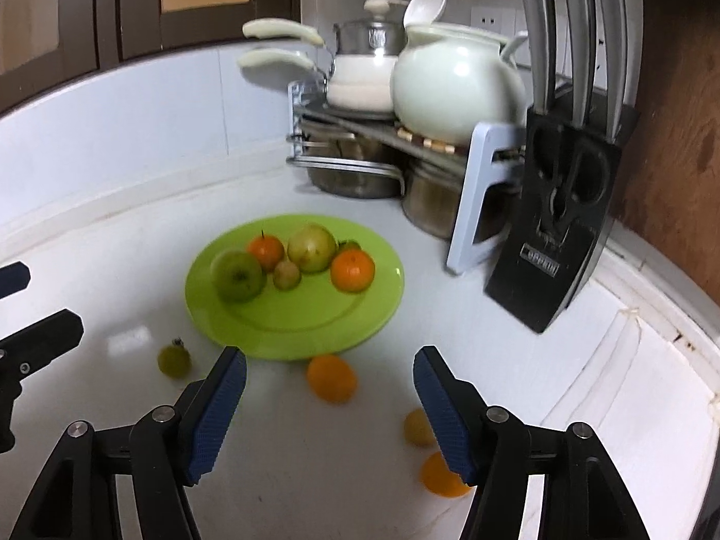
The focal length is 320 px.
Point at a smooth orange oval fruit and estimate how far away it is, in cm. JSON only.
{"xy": [352, 269], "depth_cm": 29.4}
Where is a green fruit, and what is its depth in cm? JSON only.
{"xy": [237, 276], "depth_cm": 28.0}
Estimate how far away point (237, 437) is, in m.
0.197
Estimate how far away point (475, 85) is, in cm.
24.1
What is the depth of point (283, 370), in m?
0.246
